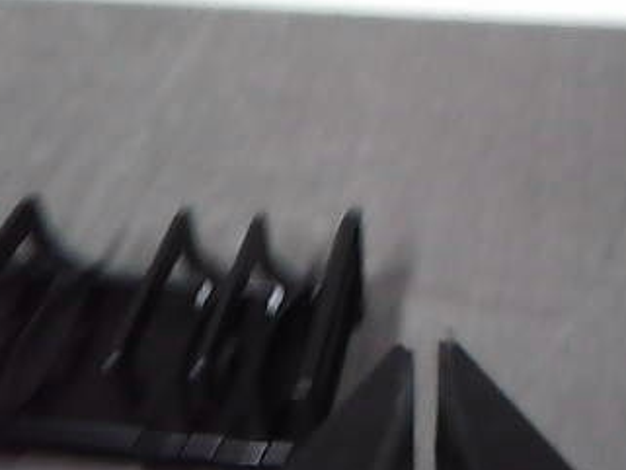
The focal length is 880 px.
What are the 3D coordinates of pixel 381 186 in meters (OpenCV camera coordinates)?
(0.047, -0.034, 0.610)

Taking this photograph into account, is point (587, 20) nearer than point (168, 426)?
No

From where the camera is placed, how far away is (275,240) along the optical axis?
1.892 ft

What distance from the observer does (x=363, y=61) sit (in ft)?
2.387

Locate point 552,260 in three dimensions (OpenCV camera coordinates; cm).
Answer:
(15.1, 1.7, 54.6)

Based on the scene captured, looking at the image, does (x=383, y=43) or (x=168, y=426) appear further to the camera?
(x=383, y=43)

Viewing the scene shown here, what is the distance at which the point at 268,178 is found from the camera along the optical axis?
2.051 feet

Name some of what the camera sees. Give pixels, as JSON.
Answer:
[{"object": "rack", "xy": [153, 334]}]

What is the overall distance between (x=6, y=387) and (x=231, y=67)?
0.344 m

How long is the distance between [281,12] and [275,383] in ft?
1.415

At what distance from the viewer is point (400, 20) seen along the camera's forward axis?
0.774 meters

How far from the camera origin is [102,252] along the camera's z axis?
580 millimetres

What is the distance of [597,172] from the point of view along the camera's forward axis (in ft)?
1.982

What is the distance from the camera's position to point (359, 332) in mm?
516

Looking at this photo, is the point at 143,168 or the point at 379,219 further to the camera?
the point at 143,168

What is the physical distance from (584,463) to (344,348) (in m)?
0.141

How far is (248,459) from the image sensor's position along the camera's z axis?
0.443 metres

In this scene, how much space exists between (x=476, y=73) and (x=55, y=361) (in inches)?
15.52
